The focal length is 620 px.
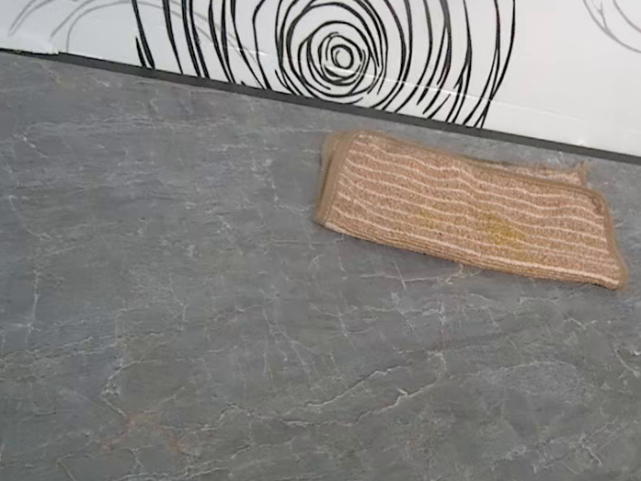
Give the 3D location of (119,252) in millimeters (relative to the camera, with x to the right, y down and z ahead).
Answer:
(-121, 12, 432)

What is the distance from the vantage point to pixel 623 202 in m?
0.547

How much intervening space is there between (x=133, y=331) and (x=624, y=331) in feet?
1.127

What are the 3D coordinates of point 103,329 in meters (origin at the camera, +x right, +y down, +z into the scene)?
(-0.121, 0.052, 0.392)

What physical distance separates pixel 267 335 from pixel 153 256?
0.089m

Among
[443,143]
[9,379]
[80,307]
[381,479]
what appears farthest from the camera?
[443,143]

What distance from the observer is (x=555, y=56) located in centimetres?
58.2

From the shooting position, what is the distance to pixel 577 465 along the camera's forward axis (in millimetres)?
356

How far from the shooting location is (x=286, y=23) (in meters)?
0.579

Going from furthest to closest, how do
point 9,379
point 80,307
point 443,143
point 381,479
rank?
point 443,143 → point 80,307 → point 9,379 → point 381,479

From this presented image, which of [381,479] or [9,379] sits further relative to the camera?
[9,379]

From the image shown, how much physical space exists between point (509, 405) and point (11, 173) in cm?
35.1

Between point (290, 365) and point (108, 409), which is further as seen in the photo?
point (290, 365)

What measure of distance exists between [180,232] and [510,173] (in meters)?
0.271

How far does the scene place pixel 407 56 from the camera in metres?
0.590

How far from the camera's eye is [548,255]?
46.6 cm

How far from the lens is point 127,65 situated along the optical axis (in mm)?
600

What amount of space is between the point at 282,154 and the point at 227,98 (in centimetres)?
7.0

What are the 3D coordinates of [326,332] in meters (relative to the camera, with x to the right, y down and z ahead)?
(0.006, 0.057, 0.406)

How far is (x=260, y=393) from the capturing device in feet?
1.220

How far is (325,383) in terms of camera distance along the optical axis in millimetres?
380

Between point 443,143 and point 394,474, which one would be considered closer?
point 394,474

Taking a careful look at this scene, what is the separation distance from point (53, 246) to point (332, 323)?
172mm
